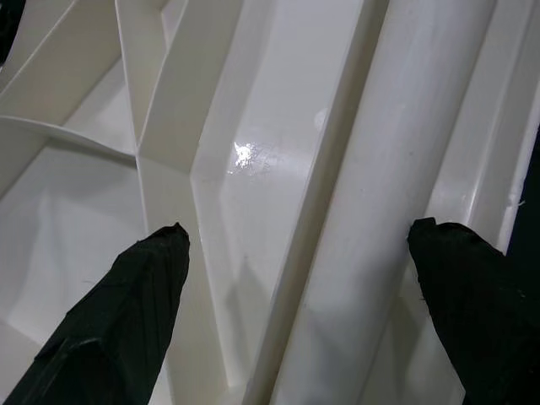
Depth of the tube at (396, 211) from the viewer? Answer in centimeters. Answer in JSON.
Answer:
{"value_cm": 10.1}
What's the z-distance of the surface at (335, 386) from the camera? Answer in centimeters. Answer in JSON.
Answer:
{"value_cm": 10.0}
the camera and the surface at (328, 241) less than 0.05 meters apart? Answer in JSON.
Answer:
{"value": false}
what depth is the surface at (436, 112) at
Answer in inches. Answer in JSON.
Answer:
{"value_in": 4.0}
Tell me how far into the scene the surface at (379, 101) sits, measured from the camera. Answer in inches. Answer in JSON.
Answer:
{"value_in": 4.2}
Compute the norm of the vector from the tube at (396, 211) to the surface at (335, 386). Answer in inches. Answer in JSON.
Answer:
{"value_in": 2.2}
